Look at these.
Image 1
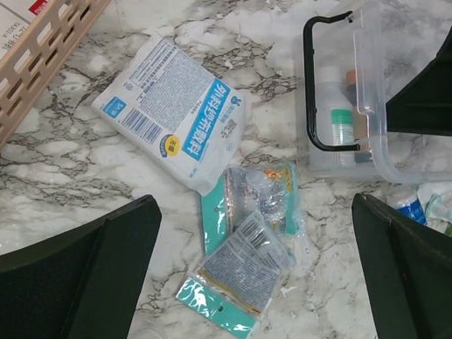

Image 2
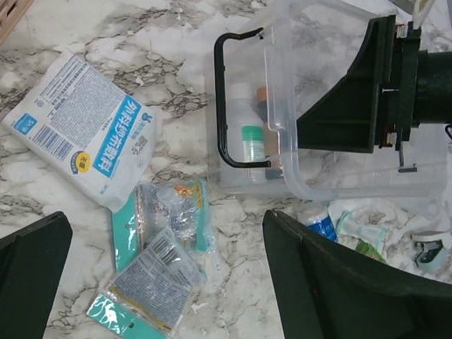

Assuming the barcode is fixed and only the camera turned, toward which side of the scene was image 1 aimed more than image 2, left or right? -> left
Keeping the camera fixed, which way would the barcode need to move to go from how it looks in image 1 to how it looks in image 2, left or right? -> left
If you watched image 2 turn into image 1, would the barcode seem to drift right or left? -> right
